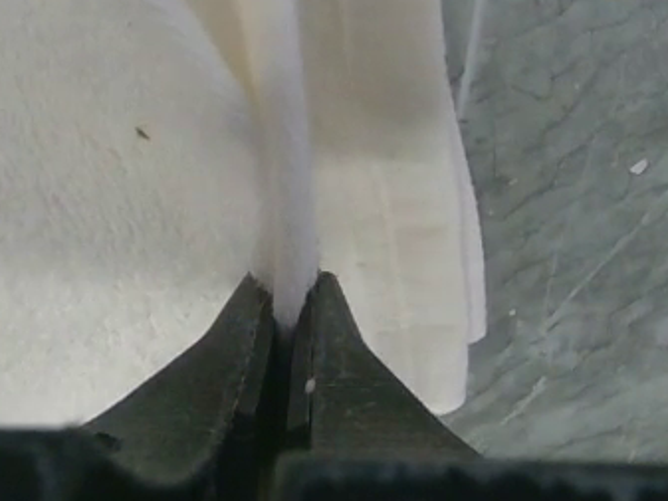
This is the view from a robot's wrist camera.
Operator: how far away is the point at (x=48, y=476) from the camera in this shot
Give it in cm.
Robot: about 3.4 centimetres
Operator: How far away from the viewer does the point at (x=54, y=288) sit? Give it in cm.
Robot: about 17.6 centimetres
Operator: How far off is the point at (x=18, y=18) from whoever took this picture? Give it in cm.
Robot: about 14.7 centimetres
Operator: Work out whether the point at (x=169, y=292) or the point at (x=163, y=426) is the more distant one.
Robot: the point at (x=169, y=292)
